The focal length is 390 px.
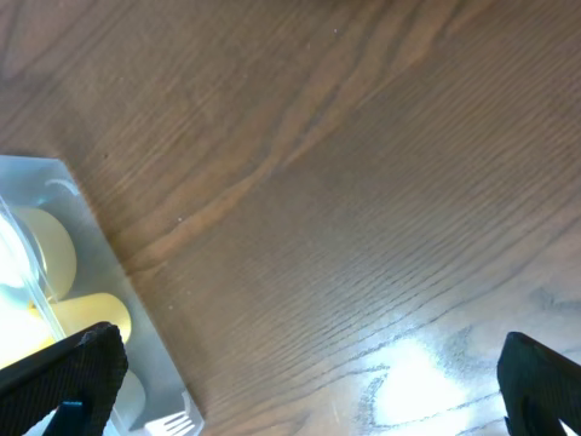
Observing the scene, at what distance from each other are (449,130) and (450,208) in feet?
0.185

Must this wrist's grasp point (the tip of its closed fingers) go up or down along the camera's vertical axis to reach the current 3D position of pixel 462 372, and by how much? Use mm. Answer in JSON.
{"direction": "down", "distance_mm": 85}

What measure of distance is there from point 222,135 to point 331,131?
9.2 cm

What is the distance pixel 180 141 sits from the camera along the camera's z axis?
0.341m

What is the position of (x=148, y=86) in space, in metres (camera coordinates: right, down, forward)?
(-0.122, -0.113, 0.343)

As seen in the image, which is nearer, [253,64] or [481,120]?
[481,120]

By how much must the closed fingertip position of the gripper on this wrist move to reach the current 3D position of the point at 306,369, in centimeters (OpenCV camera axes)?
(1.1, 9.7, 24.4)

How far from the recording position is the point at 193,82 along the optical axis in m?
0.329

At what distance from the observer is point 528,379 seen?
0.079 m

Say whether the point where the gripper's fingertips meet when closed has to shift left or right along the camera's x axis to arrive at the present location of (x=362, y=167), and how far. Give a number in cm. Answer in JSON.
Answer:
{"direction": "right", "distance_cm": 5.1}

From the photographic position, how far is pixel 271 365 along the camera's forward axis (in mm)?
349

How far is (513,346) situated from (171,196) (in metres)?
0.313

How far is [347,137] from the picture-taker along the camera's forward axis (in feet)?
0.972

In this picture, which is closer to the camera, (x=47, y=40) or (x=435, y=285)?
(x=435, y=285)

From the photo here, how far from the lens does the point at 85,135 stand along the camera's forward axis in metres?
0.371

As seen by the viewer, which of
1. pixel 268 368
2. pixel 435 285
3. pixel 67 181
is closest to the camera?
pixel 435 285

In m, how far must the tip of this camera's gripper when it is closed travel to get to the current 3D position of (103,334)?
0.049

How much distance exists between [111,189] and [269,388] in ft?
0.763

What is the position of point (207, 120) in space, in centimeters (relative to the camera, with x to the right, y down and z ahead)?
(-6.9, -8.1, 33.0)

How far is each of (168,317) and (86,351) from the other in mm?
303

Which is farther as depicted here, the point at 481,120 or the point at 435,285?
the point at 435,285

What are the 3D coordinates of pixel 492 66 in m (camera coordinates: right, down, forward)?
(0.137, -0.103, 0.259)

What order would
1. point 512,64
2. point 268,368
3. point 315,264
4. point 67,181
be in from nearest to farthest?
point 512,64, point 315,264, point 268,368, point 67,181

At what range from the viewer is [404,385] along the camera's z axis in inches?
12.35

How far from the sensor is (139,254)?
37.3 centimetres

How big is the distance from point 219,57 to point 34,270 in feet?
0.705

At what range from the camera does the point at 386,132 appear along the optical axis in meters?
0.287
